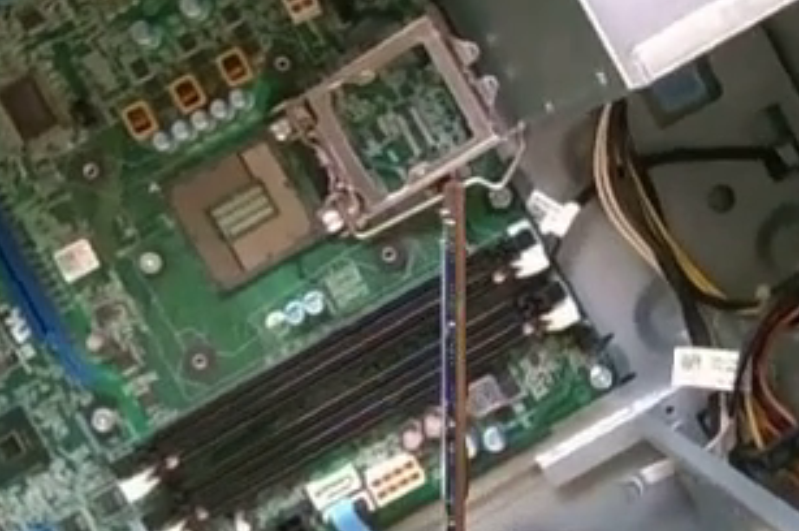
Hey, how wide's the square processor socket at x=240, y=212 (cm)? Approximately 4 cm.
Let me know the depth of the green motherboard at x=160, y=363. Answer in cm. Around 35 cm.
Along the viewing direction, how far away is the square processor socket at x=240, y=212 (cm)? Close to 35 cm.
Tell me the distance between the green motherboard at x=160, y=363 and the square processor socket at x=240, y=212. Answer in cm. My estimate is 6 cm.
